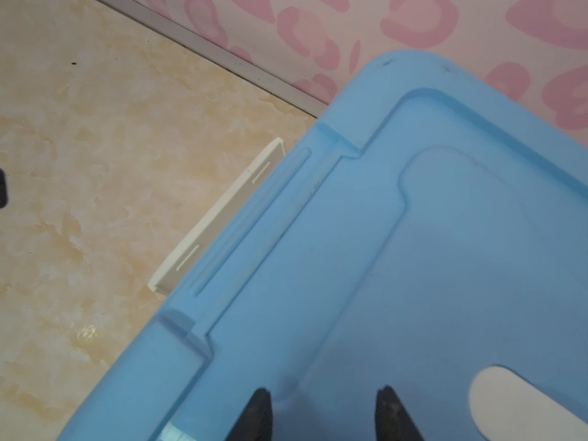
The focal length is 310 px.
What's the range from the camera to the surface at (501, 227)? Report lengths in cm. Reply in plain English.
It's about 12.3 centimetres away.
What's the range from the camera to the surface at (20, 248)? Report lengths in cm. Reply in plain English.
It's about 30.2 centimetres away.
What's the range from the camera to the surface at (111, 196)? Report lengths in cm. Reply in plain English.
It's about 32.0 centimetres away.
